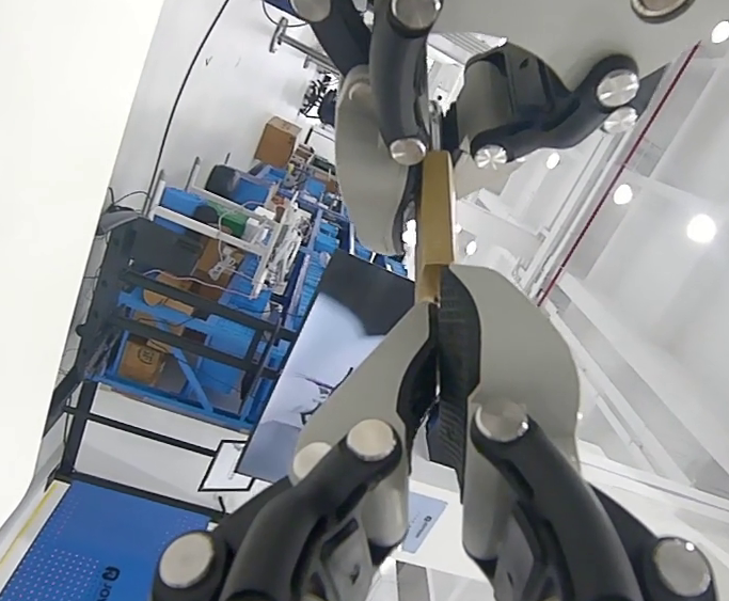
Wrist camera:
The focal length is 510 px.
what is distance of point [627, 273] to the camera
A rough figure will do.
6.2 m
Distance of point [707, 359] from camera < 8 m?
yes
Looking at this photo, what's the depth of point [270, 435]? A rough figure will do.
2.5 m
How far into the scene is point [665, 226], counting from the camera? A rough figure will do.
5.8 m
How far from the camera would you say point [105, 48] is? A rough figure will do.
0.4 m
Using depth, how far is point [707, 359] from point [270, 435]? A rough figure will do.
4.8 m
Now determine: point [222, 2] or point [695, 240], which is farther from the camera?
point [695, 240]
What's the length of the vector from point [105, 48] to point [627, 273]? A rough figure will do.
6.9 m
